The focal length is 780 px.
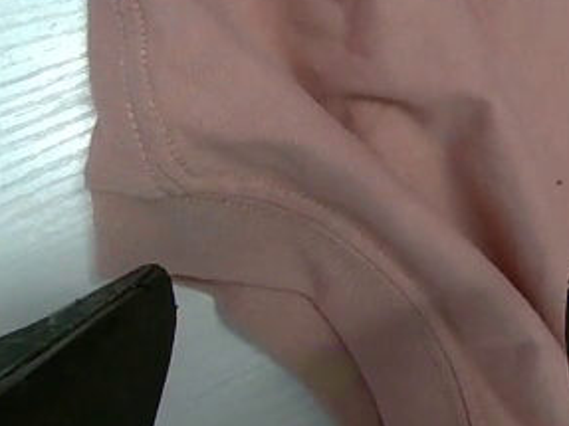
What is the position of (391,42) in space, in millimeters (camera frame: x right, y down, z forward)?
(27, -43, 193)

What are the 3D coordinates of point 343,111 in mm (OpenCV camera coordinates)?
(16, -26, 203)

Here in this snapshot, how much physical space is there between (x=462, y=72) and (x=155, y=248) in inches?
3.51

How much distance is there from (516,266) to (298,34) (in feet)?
0.28

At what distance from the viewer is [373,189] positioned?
192mm

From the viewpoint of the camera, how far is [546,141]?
213 mm

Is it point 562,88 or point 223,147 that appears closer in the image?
point 223,147

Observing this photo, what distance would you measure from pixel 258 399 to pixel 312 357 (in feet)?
0.06

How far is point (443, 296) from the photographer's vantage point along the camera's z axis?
198 millimetres

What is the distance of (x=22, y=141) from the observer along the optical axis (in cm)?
19.9

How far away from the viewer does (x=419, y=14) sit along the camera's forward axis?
0.625ft

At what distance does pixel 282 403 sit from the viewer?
0.692ft

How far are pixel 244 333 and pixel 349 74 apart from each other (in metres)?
0.07

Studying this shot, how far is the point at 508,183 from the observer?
0.654ft

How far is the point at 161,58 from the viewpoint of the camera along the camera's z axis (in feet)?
0.62

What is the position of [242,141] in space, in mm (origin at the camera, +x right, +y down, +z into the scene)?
(-9, -17, 190)

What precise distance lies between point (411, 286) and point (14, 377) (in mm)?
122

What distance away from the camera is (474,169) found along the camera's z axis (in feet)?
0.66

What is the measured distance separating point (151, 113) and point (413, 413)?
10.3 centimetres
